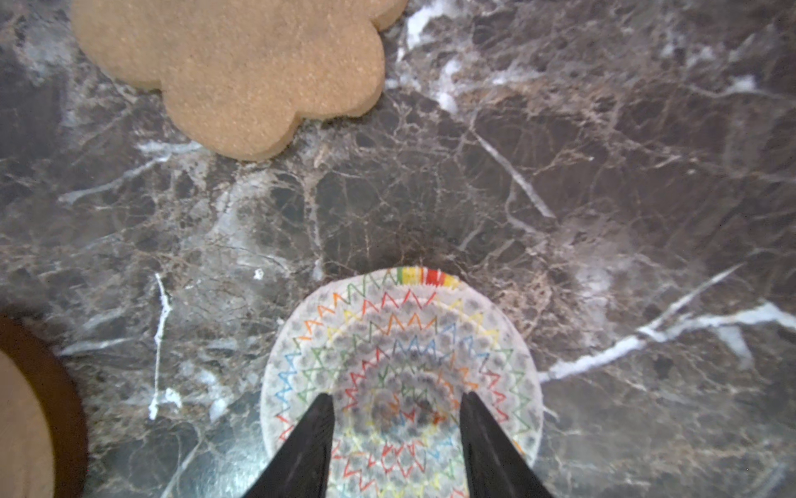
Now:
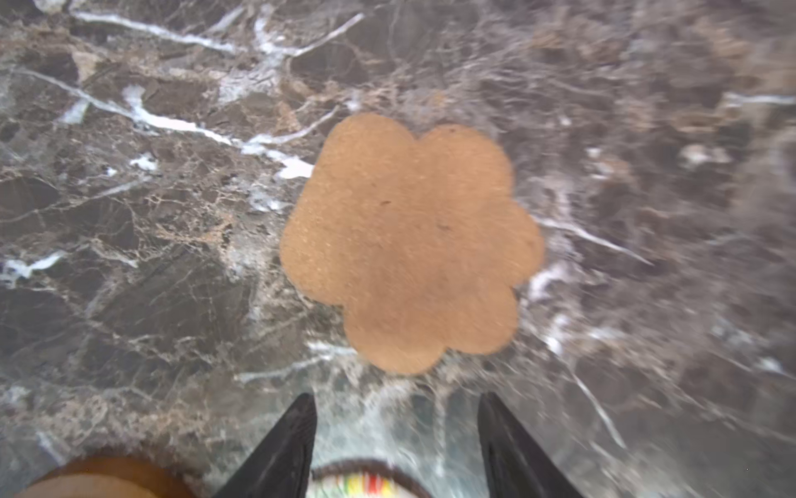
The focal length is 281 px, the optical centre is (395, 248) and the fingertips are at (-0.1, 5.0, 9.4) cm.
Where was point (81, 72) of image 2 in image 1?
out of view
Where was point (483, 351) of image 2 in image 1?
[343, 108]
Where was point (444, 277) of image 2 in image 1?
[282, 22]
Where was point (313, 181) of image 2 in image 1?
out of view
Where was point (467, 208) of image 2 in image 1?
out of view
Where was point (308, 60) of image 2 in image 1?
out of view
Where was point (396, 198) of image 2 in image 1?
out of view
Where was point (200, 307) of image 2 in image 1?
[5, 122]
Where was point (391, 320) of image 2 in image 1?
[223, 88]
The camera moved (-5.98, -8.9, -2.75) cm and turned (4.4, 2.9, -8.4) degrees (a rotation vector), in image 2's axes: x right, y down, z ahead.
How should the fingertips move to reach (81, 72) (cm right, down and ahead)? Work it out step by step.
Match in image 1: out of view, so can't triangulate
Depth by eye ≈ 14.0 cm
Right of the camera ≈ -15.7 cm
Down from the camera ≈ -8.3 cm
Offset = (right, down, depth) - fingertips = (-15.7, -8.3, 14.0) - (-0.1, 5.0, 9.4) = (-15.6, -13.3, 4.6) cm
Between the fingers? no
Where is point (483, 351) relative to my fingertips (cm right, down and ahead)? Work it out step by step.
Match in image 1: (343, 108)
Lens distortion: small
With the camera's turn undone = (343, 108) rotated by (-4.4, -2.9, 8.4) degrees = (349, 126)
Shift in y = 126 - 351 = -225 px
Pixels from centre = 126 - 248 = -122 px
Depth = (focal length × move down - pixels from centre × move ahead) / shift = (281 × (-8.9) - (-122) × (-2.75)) / (-225) = (-2500.9 - 335.5) / (-225) = -2836.4 / (-225) = 12.6 cm
Right of the camera ≈ 4.0 cm
Down from the camera ≈ 4.3 cm
Offset = (right, down, depth) - fingertips = (4.0, 4.3, 12.6) - (-0.1, 5.0, 9.4) = (4.1, -0.7, 3.2) cm
Between the fingers? no
